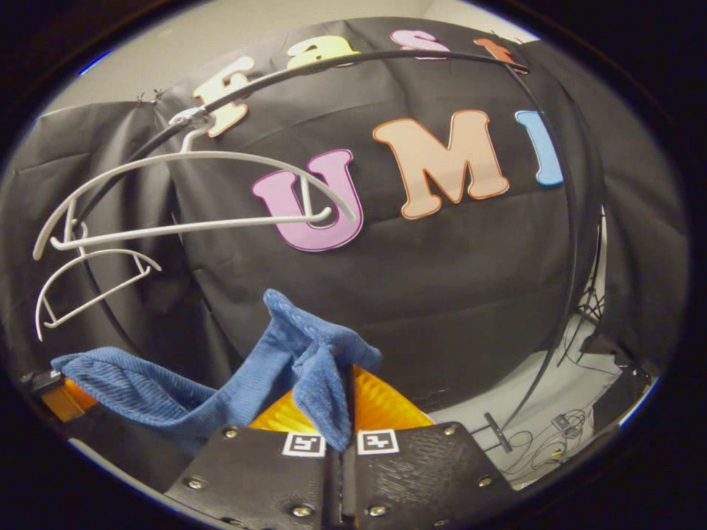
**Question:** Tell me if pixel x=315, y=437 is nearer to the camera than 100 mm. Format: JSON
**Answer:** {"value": true}

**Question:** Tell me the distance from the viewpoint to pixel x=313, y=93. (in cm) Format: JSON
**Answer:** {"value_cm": 49.3}

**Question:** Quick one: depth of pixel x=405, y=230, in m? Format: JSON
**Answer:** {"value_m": 0.630}

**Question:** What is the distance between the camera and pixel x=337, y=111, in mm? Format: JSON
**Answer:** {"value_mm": 509}

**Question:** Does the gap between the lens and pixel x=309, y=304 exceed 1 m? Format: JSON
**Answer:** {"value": false}

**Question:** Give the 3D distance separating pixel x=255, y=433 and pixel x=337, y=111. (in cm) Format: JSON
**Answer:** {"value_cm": 70.4}

